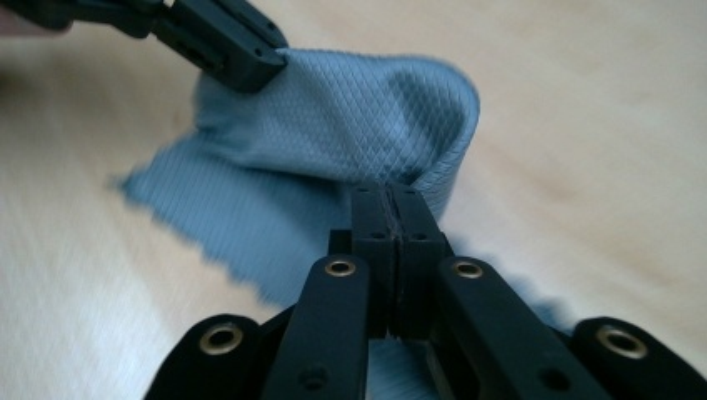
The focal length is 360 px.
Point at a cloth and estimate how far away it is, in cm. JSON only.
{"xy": [357, 119], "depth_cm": 14.0}
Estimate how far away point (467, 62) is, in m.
0.236
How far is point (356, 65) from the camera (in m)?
0.139
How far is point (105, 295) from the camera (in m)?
0.140
